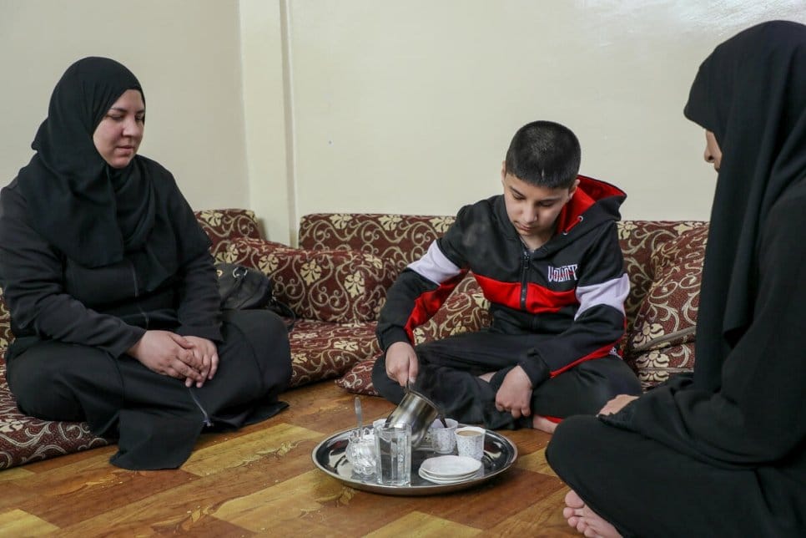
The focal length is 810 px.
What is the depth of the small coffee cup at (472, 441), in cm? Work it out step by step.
Endpoints: (476, 427), (476, 460)
Physical size ≈ 7.9 cm
Size in pixels = 460 - 427 = 33 px
Depth = focal length * physical size / size in pixels = 810 * 7.9 / 33 = 193.9 cm
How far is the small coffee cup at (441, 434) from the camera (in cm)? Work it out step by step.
Endpoints: (445, 418), (445, 454)
Physical size ≈ 8.6 cm
Size in pixels = 454 - 418 = 36 px
Depth = focal length * physical size / size in pixels = 810 * 8.6 / 36 = 193.5 cm
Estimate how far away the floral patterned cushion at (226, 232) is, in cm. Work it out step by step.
Endpoints: (209, 241), (258, 220)
Physical size ≈ 25.7 cm
Size in pixels = sqrt((258 - 209)^2 + (241 - 220)^2) = 53 px
Depth = focal length * physical size / size in pixels = 810 * 25.7 / 53 = 392.8 cm
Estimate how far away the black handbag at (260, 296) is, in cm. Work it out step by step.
Endpoints: (216, 263), (291, 330)
Physical size ≈ 40.1 cm
Size in pixels = sqrt((291 - 216)^2 + (330 - 263)^2) = 101 px
Depth = focal length * physical size / size in pixels = 810 * 40.1 / 101 = 321.6 cm
